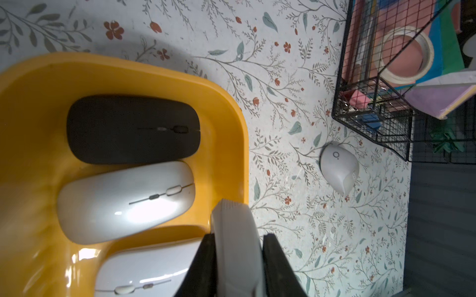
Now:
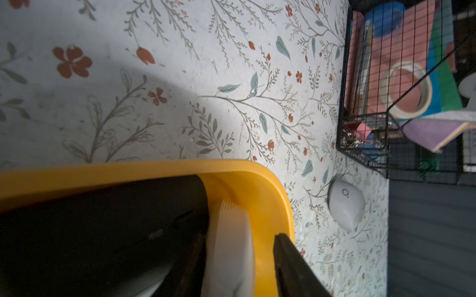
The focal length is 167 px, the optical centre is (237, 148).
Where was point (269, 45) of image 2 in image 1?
[255, 20]
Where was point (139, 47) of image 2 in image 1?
[151, 22]
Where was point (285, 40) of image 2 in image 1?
[272, 16]
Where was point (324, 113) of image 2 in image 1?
[317, 82]
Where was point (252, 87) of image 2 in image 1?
[238, 53]
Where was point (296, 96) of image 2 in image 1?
[284, 64]
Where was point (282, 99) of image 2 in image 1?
[268, 65]
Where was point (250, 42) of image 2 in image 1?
[237, 17]
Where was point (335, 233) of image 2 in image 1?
[328, 195]
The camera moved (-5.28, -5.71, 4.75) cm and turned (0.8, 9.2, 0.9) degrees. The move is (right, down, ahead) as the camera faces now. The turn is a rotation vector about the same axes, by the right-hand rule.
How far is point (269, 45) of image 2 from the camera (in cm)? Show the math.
Same point in image 1: (255, 20)
Lens distortion: small, but non-square pixels can throw off triangulation
Depth ≈ 19.7 cm
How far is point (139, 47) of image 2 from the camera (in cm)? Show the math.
Same point in image 1: (151, 22)
Lens distortion: small, but non-square pixels can throw off triangulation
Depth ≈ 11.3 cm
